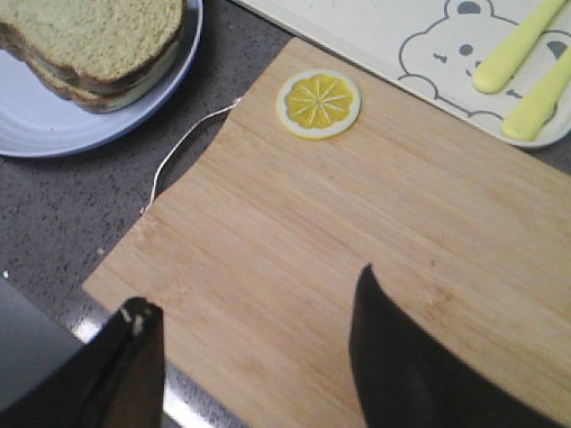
Input: Euclidean distance, fingertips → the bread @ <78, 5>?
Options: 34.8 centimeters | 56.7 centimeters
Output: 34.8 centimeters
